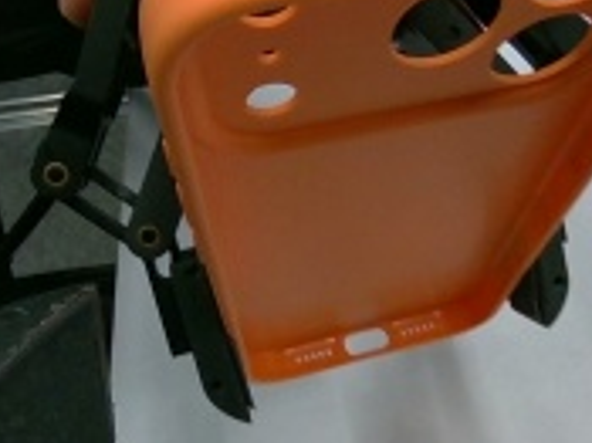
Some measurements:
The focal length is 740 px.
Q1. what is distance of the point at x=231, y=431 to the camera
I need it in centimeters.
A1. 24

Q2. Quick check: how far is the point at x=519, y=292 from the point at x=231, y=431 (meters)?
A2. 0.11

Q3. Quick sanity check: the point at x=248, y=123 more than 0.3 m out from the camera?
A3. No.

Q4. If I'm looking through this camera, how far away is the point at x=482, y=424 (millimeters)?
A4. 228

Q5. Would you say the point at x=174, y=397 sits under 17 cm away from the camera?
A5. No.

